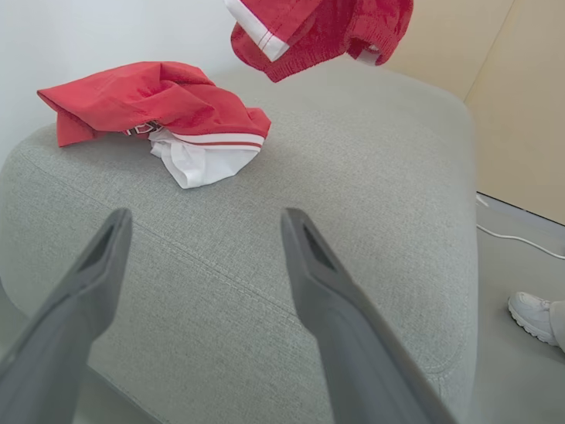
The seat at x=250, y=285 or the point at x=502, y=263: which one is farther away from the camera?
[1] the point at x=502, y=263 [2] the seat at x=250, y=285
1
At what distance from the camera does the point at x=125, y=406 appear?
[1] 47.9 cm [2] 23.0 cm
1
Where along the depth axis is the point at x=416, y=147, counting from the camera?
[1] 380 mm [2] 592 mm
2
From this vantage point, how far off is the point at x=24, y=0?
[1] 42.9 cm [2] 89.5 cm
1
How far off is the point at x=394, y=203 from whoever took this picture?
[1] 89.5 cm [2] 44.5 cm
2
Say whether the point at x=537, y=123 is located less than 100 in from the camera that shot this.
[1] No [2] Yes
2
